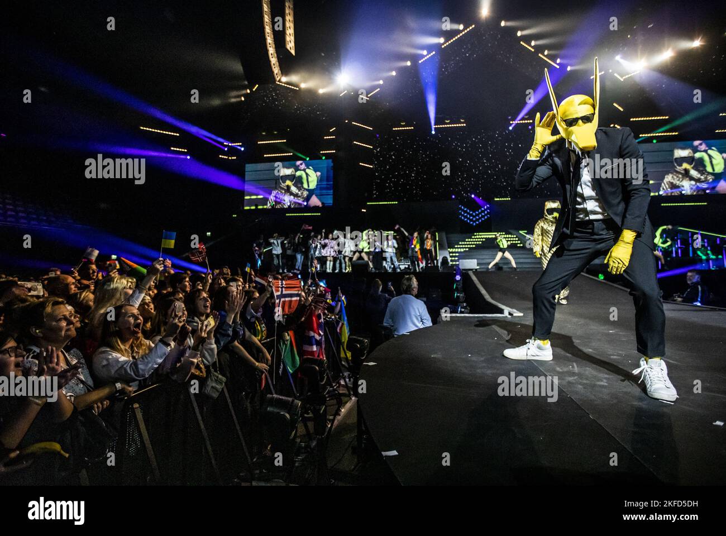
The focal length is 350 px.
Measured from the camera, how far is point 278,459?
9.84 feet

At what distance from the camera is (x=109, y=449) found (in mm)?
2131

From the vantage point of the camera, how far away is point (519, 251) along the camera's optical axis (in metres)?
14.2

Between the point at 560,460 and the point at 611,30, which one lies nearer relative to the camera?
the point at 560,460

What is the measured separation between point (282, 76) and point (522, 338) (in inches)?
649

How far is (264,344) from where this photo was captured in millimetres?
4273

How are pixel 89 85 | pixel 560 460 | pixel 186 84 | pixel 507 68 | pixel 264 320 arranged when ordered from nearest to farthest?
pixel 560 460 → pixel 264 320 → pixel 89 85 → pixel 186 84 → pixel 507 68

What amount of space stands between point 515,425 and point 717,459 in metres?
0.69

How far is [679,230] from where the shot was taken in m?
14.1

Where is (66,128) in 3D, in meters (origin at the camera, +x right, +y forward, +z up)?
(-7.81, 9.30, 3.67)

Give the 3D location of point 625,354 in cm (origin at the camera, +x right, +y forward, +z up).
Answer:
(213, 287, -70)

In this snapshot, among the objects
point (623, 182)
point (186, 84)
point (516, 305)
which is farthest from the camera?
point (186, 84)

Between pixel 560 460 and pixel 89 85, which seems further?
pixel 89 85

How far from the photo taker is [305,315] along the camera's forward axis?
471 centimetres

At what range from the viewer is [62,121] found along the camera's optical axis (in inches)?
356

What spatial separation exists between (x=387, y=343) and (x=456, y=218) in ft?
51.9

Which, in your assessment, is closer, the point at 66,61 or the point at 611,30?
the point at 66,61

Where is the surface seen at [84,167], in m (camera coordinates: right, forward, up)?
(-8.35, 10.59, 3.00)

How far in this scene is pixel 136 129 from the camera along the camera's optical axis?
11586 mm

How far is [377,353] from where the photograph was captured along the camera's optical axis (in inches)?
113

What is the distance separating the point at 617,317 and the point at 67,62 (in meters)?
11.3

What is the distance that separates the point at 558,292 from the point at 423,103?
61.3 feet
